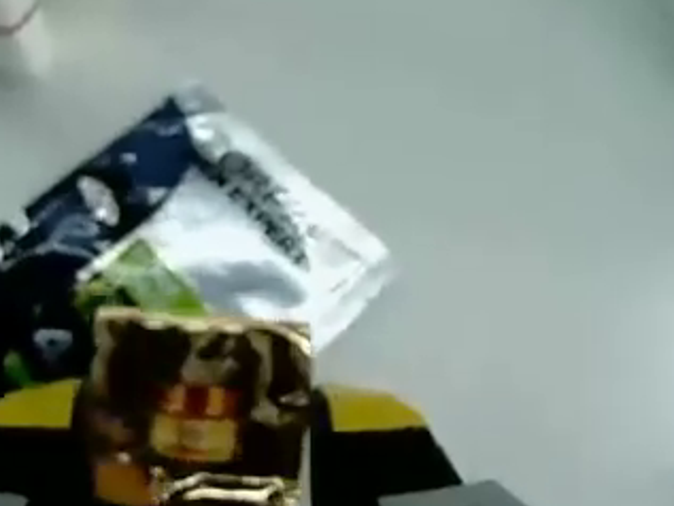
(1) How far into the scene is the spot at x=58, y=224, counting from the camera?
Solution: Somewhere near 154 mm.
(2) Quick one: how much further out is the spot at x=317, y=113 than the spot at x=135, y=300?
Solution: Roughly 73 mm farther from the camera.
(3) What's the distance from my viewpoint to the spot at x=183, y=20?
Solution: Estimated at 221 mm.
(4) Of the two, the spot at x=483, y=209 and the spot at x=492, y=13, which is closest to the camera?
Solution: I'd say the spot at x=483, y=209.
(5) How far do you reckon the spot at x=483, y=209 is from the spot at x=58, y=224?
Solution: I'd say 206 mm.
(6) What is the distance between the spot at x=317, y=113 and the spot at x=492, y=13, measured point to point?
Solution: My estimate is 196 mm.
